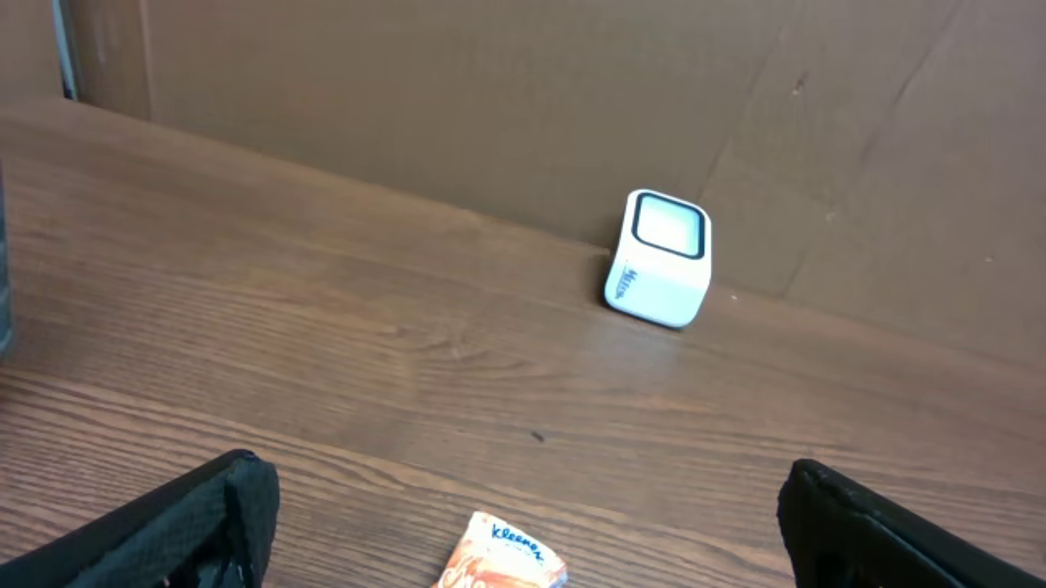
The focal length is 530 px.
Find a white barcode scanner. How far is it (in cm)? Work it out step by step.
Location: (659, 278)
Edges: (618, 248), (710, 271)
Span in the image = sqrt((710 - 618)^2 + (271 - 248)^2) = 95 px
Physical span: about 8.7 cm
Depth = focal length * physical span / span in the image = 530 * 8.7 / 95 = 48.5 cm
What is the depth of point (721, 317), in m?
0.556
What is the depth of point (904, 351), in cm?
60.2
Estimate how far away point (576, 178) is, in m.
0.605
